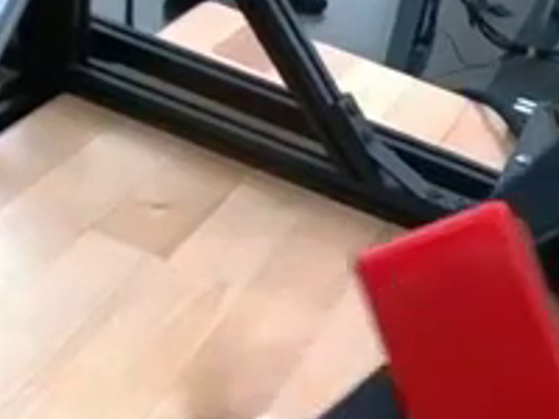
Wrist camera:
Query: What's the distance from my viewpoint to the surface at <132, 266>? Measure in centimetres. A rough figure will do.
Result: Estimated at 51 centimetres.
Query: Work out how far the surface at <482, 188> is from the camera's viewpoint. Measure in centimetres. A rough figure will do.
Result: Its depth is about 58 centimetres.
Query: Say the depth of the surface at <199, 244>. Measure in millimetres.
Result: Roughly 528 millimetres from the viewpoint.
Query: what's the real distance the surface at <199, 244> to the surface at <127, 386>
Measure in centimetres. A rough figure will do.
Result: Close to 11 centimetres.
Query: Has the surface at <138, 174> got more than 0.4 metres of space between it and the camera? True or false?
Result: True.
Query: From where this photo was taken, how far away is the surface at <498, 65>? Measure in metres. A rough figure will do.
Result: Maybe 2.46 metres.
